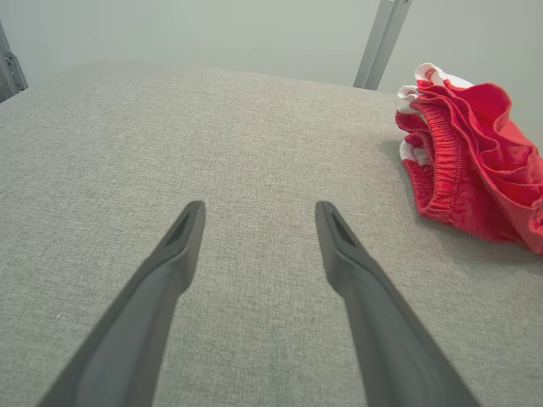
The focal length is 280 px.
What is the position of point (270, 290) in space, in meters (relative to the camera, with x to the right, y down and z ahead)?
(-0.001, 0.052, 0.169)

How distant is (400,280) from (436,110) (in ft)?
0.454

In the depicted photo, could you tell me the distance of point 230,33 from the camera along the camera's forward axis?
0.664 m

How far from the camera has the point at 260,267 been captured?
0.580 ft

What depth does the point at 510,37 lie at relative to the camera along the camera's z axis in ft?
2.154

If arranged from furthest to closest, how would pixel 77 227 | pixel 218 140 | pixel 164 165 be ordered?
pixel 218 140 → pixel 164 165 → pixel 77 227

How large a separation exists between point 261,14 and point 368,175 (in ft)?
1.907

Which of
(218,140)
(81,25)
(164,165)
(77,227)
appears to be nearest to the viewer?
(77,227)

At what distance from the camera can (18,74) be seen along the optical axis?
0.737m

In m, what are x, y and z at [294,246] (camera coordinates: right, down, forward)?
(0.016, 0.029, 0.190)

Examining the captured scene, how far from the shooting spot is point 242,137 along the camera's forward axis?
26.8cm

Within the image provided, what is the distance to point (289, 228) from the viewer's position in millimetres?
199

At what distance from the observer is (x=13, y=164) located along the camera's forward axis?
20.6 cm

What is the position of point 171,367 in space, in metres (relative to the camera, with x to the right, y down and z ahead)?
(-0.050, 0.082, 0.137)

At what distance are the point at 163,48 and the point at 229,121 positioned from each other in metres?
0.572

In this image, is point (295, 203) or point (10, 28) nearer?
point (295, 203)

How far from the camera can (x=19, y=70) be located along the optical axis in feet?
2.405

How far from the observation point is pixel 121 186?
0.203 meters

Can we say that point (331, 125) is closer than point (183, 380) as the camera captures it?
No

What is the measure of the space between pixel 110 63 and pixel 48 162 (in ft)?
0.891

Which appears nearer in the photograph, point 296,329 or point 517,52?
point 296,329

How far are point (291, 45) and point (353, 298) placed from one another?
0.737m

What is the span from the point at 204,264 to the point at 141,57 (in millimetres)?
752
